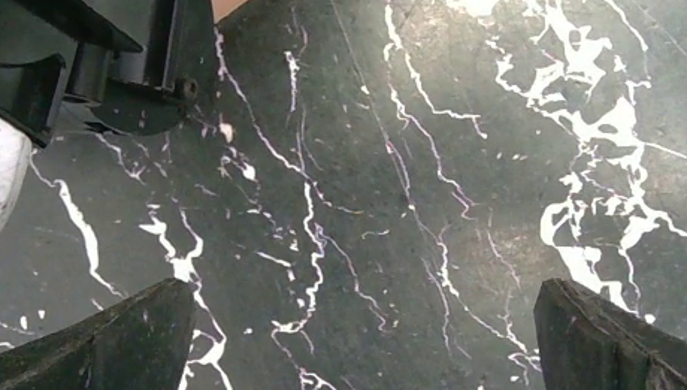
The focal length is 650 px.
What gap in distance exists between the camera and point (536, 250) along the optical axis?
30.3 centimetres

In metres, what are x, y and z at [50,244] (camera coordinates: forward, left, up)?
(0.342, 0.149, -0.025)

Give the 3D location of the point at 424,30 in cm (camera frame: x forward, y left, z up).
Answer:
(29.3, -3.7, 7.4)

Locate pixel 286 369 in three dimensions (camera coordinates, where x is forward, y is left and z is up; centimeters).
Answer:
(33.5, 2.9, -9.0)

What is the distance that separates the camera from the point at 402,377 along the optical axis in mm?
326

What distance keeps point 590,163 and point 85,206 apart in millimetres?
247

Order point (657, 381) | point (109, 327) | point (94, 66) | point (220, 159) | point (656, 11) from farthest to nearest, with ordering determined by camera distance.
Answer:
point (220, 159) > point (656, 11) > point (94, 66) > point (109, 327) > point (657, 381)

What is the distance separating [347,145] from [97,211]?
131 mm

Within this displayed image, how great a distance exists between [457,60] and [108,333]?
0.222 m

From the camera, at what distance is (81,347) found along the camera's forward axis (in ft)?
0.330

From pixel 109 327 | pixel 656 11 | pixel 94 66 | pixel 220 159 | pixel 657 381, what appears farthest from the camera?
pixel 220 159

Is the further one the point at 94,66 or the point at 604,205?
the point at 604,205

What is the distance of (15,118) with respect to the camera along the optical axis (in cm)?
11.1

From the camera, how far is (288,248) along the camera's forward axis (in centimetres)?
32.3

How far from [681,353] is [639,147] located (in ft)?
0.707

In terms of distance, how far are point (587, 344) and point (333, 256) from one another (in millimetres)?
216

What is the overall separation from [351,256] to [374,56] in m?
0.096

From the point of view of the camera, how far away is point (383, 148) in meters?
0.306

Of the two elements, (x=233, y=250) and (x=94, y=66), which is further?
(x=233, y=250)

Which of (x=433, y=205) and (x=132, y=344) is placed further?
(x=433, y=205)

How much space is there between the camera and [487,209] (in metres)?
0.303

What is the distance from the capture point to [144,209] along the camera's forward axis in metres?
0.330

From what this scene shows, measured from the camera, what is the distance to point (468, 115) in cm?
29.7
